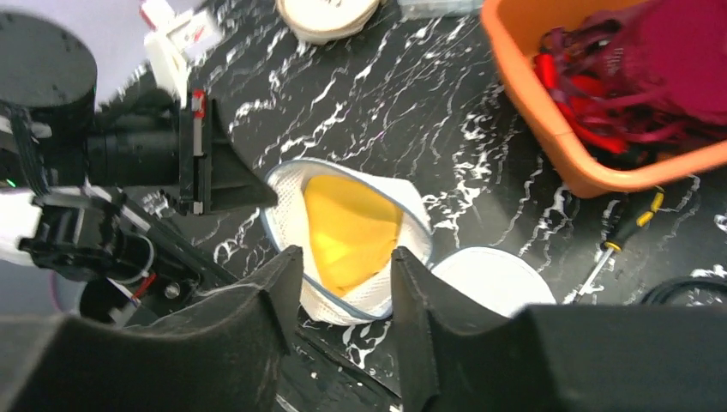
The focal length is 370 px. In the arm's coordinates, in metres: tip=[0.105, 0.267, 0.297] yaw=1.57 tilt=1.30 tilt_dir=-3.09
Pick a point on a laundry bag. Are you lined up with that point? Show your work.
Laundry bag: at (349, 214)
Spot straight below the gripper: (408, 330)
Offset right in the image ≈ -0.044 m
Offset up in the image ≈ 0.104 m
Image right, in the arm's axes = (cos(yaw), sin(yaw)) = (cos(1.57), sin(1.57)) = (0.001, 1.000)
Image up, in the arm's axes = (-sin(yaw), cos(yaw)) = (-1.000, 0.001)
Move = offset right × image right + offset up × image up = -0.044 × (0.001, 1.000) + 0.104 × (-1.000, 0.001) = (-0.104, -0.044) m
Target = tip + move = (0.105, 0.267) + (-0.104, -0.044) = (0.001, 0.223) m
Distance to move = √((-0.104)² + (-0.044)²) = 0.113 m
Lined up (within 0.02 m)? 0.113 ≥ 0.02, so no
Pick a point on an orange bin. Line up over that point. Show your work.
Orange bin: at (519, 21)
Spot straight below the gripper: (408, 330)
Offset right in the image ≈ 0.164 m
Offset up in the image ≈ 0.346 m
Image right, in the arm's axes = (cos(yaw), sin(yaw)) = (cos(1.57), sin(1.57)) = (0.001, 1.000)
Image up, in the arm's axes = (-sin(yaw), cos(yaw)) = (-1.000, 0.001)
Move = offset right × image right + offset up × image up = 0.164 × (0.001, 1.000) + 0.346 × (-1.000, 0.001) = (-0.346, 0.164) m
Target = tip + move = (0.105, 0.267) + (-0.346, 0.164) = (-0.241, 0.431) m
Distance to move = √((-0.346)² + 0.164²) = 0.383 m
Lined up already (within 0.02 m)? 0.383 ≥ 0.02, so no
